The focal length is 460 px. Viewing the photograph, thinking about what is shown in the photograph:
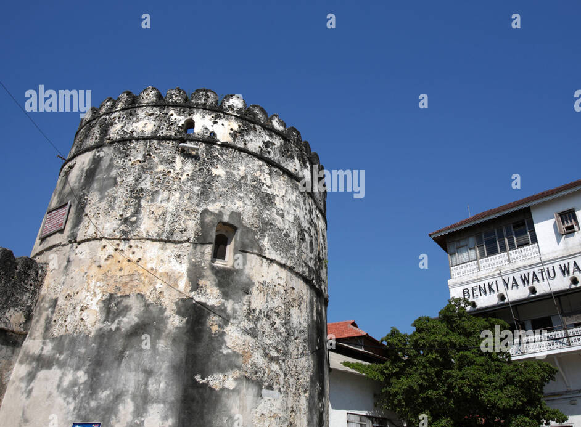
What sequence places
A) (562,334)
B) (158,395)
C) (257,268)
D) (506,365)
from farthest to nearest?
1. (562,334)
2. (506,365)
3. (257,268)
4. (158,395)

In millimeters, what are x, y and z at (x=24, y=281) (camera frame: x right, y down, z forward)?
(-4412, 1141, 8095)

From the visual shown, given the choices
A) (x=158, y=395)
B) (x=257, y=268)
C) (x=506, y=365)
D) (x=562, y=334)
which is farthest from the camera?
(x=562, y=334)

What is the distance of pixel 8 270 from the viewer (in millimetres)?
7993

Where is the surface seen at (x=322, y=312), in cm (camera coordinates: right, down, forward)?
(72, 217, 1002)

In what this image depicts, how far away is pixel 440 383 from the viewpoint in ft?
46.8

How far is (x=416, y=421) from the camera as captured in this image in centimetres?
1473

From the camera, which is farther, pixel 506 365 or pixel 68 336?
pixel 506 365

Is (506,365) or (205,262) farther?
(506,365)

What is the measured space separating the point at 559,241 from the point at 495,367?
27.6 ft

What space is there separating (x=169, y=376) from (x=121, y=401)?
70 cm

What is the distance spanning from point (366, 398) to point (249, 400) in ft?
30.7

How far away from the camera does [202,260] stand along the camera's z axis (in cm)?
789

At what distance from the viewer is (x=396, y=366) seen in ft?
50.3

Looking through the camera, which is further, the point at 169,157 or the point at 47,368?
the point at 169,157

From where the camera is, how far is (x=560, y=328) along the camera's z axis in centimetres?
1785

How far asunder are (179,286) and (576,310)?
17.4 metres

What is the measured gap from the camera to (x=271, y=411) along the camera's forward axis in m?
7.59

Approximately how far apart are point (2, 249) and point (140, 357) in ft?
10.3

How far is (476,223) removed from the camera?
22263 mm

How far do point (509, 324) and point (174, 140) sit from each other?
56.5 feet

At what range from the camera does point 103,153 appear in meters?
9.02

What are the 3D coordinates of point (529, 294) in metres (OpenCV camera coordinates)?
(10.52, 3.59, 19.36)
